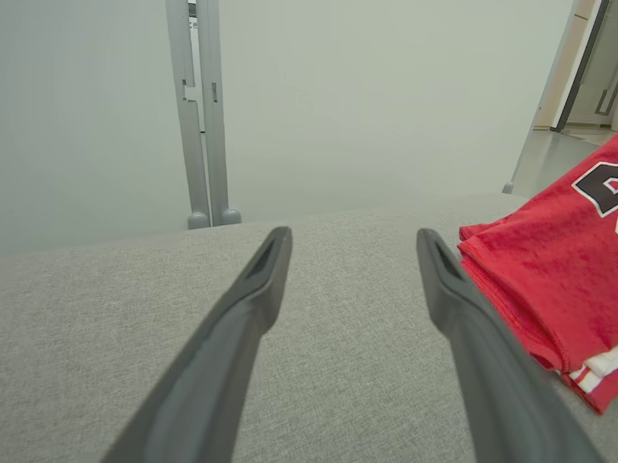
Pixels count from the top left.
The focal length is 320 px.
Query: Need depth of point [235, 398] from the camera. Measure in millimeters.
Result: 69 mm, roughly.
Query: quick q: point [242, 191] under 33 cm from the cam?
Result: No.
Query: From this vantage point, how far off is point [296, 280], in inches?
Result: Its depth is about 12.3 in.
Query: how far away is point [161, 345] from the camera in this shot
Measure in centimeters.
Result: 24.2 cm.
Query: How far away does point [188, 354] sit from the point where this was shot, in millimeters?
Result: 68 mm, roughly.
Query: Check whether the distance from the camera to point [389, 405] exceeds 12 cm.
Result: Yes.
